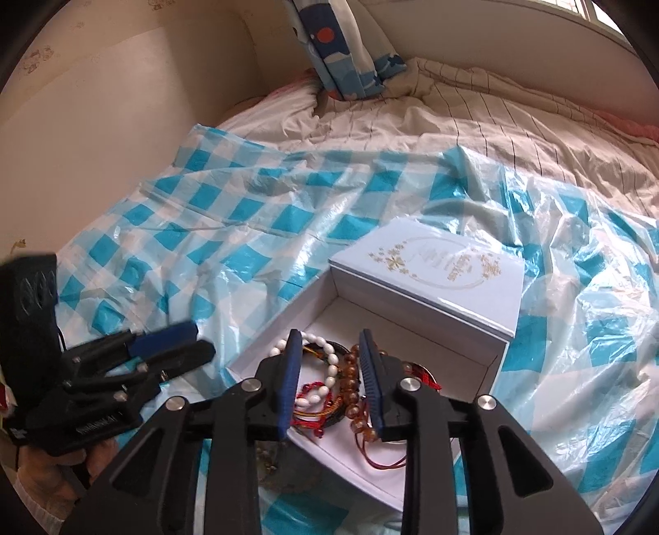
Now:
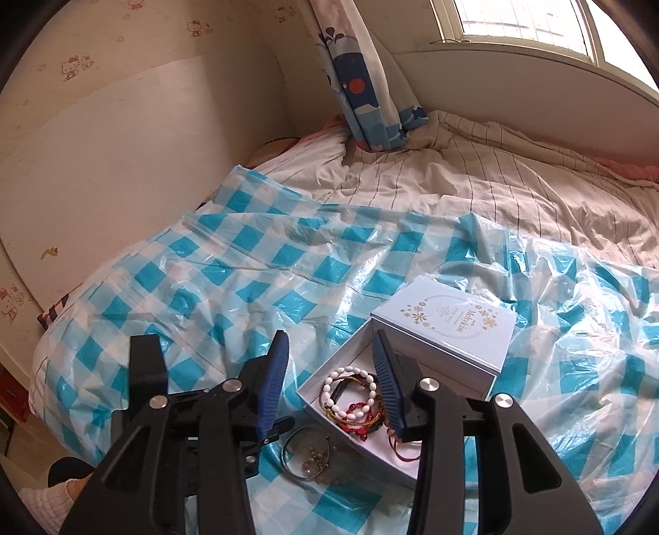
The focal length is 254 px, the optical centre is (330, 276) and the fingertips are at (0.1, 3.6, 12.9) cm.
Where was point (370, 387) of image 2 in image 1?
[329, 361]
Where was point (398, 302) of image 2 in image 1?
[367, 245]
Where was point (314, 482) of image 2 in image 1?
[261, 488]
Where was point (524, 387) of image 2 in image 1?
[545, 356]
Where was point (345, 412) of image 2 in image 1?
[296, 397]
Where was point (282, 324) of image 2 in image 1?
[227, 284]
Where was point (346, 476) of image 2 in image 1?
[301, 482]
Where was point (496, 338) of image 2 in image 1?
[503, 290]
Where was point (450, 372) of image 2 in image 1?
[443, 337]
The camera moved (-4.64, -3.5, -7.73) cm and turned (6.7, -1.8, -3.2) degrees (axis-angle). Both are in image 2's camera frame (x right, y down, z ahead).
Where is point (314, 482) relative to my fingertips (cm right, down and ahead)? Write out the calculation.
Same point in image 1: (261, 488)
Lens distortion: too large to triangulate
Depth ~ 20.7 cm
Right of the camera ~ -1.8 cm
Down from the camera ~ 22.5 cm
From the fingertips = (right, down, depth) - fingertips = (-1.8, 22.5, 20.7) - (0.1, 3.6, 12.9) = (-1.9, 18.9, 7.8) cm
If I closed now, would that point be between the fingertips? no
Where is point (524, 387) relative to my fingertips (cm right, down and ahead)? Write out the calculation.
Same point in image 1: (545, 356)
Lens distortion: too large to triangulate
Depth ~ 21.2 cm
Right of the camera ~ 23.0 cm
Down from the camera ~ 13.1 cm
From the fingertips = (right, down, depth) - fingertips = (23.0, 13.1, 21.2) - (0.1, 3.6, 12.9) = (22.9, 9.5, 8.3) cm
If I closed now, would that point be between the fingertips? no
